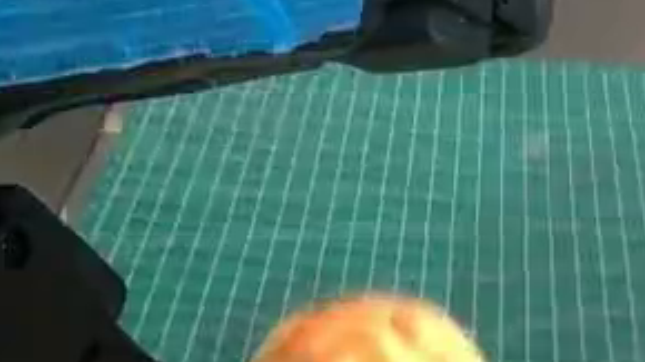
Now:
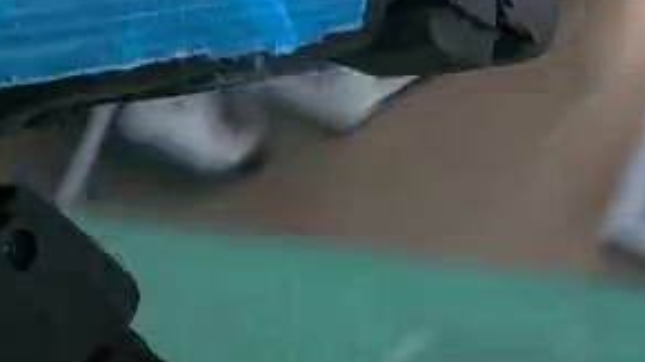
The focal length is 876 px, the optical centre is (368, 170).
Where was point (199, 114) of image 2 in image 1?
out of view
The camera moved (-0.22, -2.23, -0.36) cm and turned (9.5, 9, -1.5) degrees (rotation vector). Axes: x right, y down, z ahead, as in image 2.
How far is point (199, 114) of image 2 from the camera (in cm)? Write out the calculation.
Same point in image 1: out of view, so can't triangulate
Depth by eye ≈ 141.9 cm
